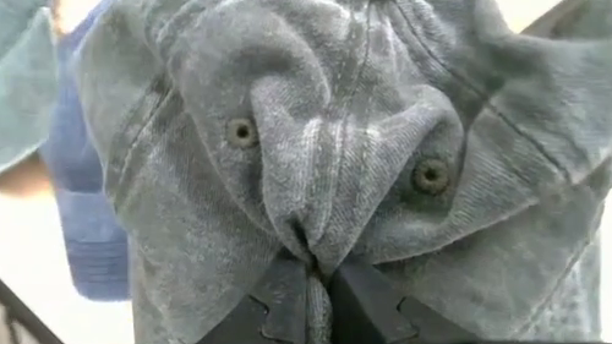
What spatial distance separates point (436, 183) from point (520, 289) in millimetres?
39

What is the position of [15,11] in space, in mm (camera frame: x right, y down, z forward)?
(-232, -128, 305)

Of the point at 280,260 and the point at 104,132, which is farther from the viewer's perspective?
the point at 104,132

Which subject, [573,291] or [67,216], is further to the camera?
[67,216]

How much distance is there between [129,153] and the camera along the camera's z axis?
0.373 ft

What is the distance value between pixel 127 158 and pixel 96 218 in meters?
0.172

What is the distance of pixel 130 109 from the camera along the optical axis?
115mm

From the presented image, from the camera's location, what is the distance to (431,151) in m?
0.103

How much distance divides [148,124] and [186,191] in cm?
2.3

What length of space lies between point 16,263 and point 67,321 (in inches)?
3.20

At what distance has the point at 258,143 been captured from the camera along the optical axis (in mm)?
99

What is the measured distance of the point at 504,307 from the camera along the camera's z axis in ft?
0.350

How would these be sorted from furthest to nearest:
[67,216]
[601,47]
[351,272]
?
[67,216]
[601,47]
[351,272]

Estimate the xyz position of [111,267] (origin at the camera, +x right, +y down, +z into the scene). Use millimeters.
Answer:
(-128, 63, 250)

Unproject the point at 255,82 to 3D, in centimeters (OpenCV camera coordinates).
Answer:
(-1.3, -2.3, 10.1)

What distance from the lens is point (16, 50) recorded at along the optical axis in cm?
30.0

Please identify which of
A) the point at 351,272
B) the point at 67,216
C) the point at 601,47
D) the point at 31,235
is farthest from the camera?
the point at 31,235

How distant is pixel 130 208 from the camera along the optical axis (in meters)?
0.114

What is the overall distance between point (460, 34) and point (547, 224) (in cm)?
5.8

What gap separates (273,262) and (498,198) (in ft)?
0.188

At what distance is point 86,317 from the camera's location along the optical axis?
30.9 cm

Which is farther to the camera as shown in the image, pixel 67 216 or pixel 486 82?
pixel 67 216

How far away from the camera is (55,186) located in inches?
10.91
